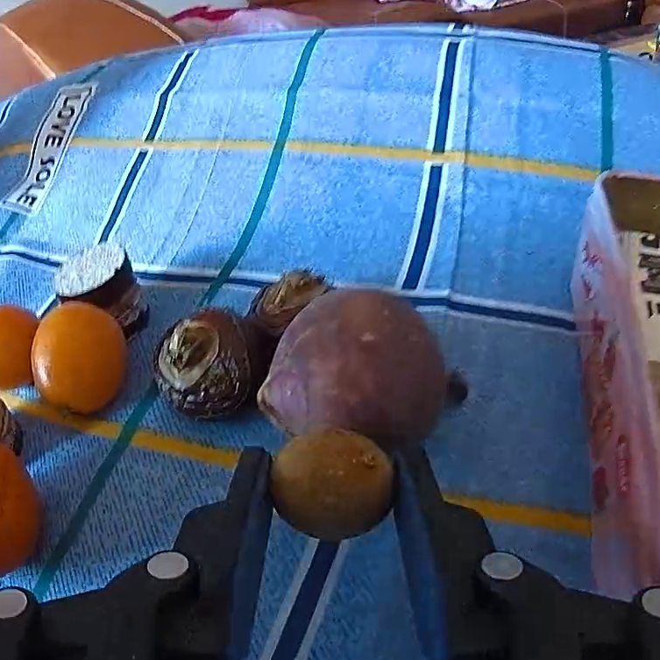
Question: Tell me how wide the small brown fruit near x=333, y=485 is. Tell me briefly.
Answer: About 2.6 cm, judging by the image.

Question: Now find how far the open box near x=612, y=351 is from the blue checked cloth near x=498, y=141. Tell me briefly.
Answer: Estimated: 13.1 cm.

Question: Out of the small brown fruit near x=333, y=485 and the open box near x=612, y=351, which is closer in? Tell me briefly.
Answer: It looks like the small brown fruit is nearer.

